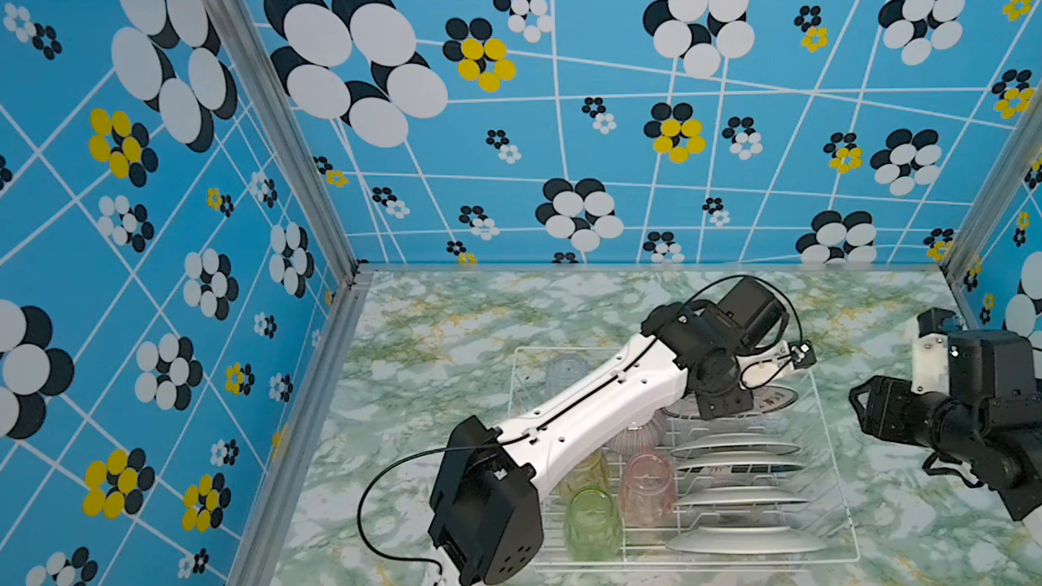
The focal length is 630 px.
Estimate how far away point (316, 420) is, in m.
1.044
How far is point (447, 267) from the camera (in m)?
1.249
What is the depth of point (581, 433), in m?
0.535
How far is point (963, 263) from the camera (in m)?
1.211
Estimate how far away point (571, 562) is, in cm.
86.6
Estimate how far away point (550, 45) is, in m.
0.936
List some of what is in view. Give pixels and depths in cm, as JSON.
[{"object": "green drinking glass", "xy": [590, 537], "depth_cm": 79.5}, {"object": "pink drinking glass", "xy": [640, 494], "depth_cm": 82.2}]
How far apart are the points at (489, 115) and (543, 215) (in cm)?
22.1
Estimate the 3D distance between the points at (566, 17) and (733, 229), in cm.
49.4
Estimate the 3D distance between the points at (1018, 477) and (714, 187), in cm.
74.0
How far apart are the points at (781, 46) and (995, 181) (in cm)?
46.6
